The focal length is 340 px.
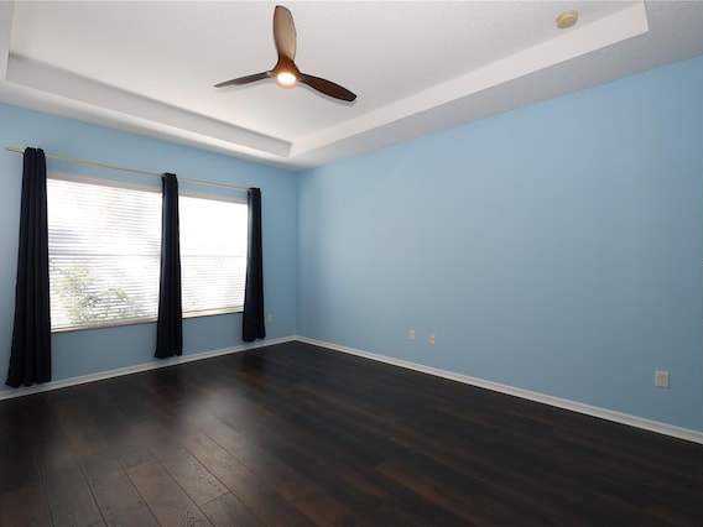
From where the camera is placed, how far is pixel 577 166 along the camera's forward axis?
9.92ft

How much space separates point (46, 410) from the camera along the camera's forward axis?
307 cm

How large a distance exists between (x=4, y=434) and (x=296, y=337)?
3.59 meters

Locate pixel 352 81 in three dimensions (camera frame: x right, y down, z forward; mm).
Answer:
(5, -1714, 3237)

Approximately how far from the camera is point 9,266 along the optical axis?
10.9 feet

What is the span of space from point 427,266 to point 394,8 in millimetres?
2573

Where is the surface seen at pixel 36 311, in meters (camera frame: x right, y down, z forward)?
(-3.02, 0.46, 3.33)

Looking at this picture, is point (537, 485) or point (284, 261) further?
point (284, 261)

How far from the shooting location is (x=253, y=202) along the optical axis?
509cm

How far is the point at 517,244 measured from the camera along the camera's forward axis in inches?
133

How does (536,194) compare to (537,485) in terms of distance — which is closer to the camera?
(537,485)

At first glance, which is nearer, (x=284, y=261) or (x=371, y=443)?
(x=371, y=443)

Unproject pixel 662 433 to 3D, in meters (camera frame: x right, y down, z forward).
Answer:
(2.35, 1.28, 2.58)

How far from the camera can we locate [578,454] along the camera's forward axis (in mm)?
2320

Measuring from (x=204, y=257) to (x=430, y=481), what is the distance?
393 centimetres

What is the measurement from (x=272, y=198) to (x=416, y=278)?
2708mm

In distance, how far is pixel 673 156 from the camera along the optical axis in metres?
2.58

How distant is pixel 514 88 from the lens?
2.98 metres

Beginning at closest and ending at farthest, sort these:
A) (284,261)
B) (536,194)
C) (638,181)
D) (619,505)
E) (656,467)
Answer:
1. (619,505)
2. (656,467)
3. (638,181)
4. (536,194)
5. (284,261)

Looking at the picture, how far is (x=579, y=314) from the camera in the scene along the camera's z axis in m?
3.00

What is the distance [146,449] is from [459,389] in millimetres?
2794

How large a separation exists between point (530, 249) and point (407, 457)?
219cm

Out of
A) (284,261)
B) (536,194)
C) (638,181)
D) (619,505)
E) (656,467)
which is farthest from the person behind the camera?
(284,261)
